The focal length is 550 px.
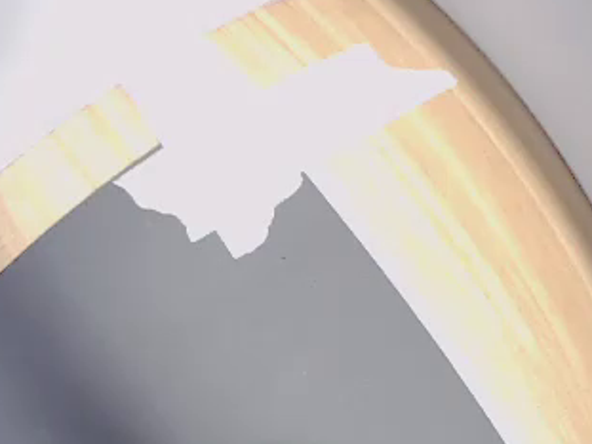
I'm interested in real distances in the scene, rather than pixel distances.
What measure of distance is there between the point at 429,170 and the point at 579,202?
76 mm

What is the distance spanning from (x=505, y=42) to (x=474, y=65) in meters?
0.021

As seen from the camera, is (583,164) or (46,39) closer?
(46,39)

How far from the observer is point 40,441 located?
12.9 cm

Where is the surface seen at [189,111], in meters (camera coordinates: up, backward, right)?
(0.036, -0.165, -0.033)

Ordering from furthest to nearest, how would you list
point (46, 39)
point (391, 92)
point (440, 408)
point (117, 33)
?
point (391, 92) > point (440, 408) > point (117, 33) > point (46, 39)

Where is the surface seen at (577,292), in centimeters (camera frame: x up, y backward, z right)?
(-2.3, -18.2, 11.1)

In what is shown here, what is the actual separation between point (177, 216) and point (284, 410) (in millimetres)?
64

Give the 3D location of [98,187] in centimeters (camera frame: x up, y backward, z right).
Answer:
(1.2, -15.2, -5.9)

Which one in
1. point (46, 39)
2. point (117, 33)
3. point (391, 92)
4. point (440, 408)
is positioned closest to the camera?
point (46, 39)

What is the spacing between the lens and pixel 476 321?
0.168 m

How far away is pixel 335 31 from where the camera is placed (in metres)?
0.186

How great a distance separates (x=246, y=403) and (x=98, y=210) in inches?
2.79

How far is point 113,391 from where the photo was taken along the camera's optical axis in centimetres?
13.8

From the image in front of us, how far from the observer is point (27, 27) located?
0.098 m

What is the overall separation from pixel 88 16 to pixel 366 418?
13.9cm

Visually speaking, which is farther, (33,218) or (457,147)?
(457,147)

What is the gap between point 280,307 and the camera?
15.5cm

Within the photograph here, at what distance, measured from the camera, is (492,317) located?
0.170 m

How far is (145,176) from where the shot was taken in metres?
0.156

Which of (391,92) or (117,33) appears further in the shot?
(391,92)

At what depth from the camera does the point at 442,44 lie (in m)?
0.197

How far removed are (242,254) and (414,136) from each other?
0.239ft
